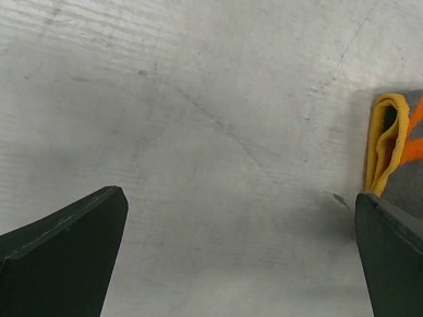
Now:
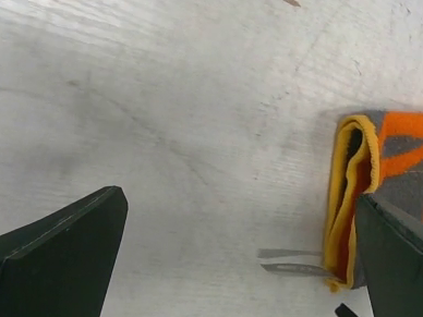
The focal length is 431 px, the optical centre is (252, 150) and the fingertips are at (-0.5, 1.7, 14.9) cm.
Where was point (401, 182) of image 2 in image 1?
out of view
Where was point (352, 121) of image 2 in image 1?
[388, 98]
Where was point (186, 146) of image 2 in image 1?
[243, 130]
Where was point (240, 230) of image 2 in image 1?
[292, 209]
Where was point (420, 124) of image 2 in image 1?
out of view
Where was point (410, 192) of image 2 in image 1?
out of view
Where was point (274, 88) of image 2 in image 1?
[321, 74]
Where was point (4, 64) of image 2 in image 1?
[84, 57]
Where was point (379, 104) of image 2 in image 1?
[420, 87]
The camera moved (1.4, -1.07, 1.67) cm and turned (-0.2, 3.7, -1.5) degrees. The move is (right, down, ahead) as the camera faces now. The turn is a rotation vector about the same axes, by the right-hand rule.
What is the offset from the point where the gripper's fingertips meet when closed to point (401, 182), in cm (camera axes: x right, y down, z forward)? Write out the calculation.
Same point in image 1: out of view, so can't triangulate
Estimated depth ≈ 29.4 cm
Right of the camera = (x - centre x) × depth / focal length = (401 - 252) × 29.4 / 431 = 10.2 cm
Down from the camera = (y - centre y) × depth / focal length = (182 - 150) × 29.4 / 431 = 2.2 cm
Offset = (right, down, depth) - fingertips = (10.2, 2.2, 29.4) - (-0.5, 1.7, 14.9) = (10.7, 0.5, 14.5) cm
Would closing now pinch that exact spot? no
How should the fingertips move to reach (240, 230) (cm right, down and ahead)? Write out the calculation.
Same point in image 1: (292, 209)
Lens distortion: small
Corrected for the turn = (292, 209) rotated by (0.2, -3.7, 1.5) degrees = (263, 208)
Parallax in x = 263 - 240 = 23 px
Pixels from centre = 263 - 252 = 11 px
Depth = (focal length × move right - pixels from centre × move ahead) / parallax = (431 × 1.4 - 11 × 1.67) / 23 = (603.4 - 18.37) / 23 = 585.03 / 23 = 25.4 cm
Right of the camera = (x - centre x) × depth / focal length = (240 - 252) × 25.4 / 431 = -0.7 cm
Down from the camera = (y - centre y) × depth / focal length = (230 - 150) × 25.4 / 431 = 4.7 cm
Offset = (right, down, depth) - fingertips = (-0.7, 4.7, 25.4) - (-0.5, 1.7, 14.9) = (-0.2, 3.0, 10.5) cm
Would closing now pinch that exact spot? no
